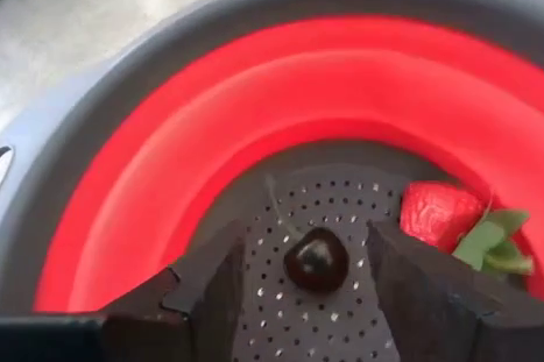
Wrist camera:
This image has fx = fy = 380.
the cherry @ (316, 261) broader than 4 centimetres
no

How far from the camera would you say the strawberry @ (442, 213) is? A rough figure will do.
roughly 13 centimetres

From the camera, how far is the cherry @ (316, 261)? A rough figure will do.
roughly 15 centimetres

